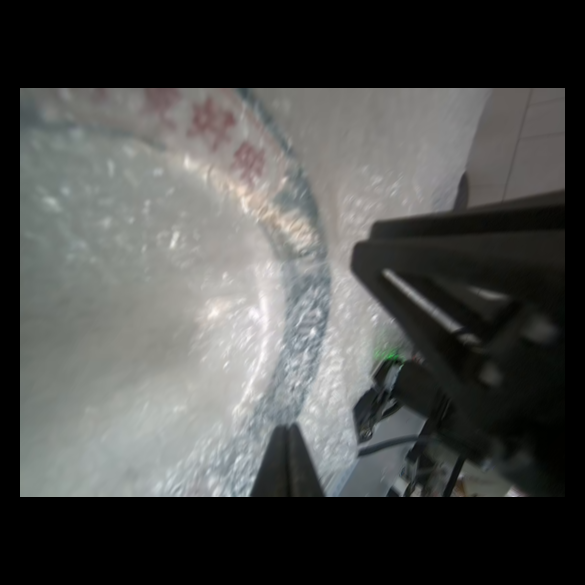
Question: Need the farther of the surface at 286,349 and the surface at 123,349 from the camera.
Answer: the surface at 286,349

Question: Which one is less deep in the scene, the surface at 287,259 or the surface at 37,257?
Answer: the surface at 37,257

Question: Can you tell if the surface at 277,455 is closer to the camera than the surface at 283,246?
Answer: yes

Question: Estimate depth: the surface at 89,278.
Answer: 7.7 cm

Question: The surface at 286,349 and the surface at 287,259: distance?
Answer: 5.6 cm

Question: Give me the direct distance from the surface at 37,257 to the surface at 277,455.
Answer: 9.2 cm

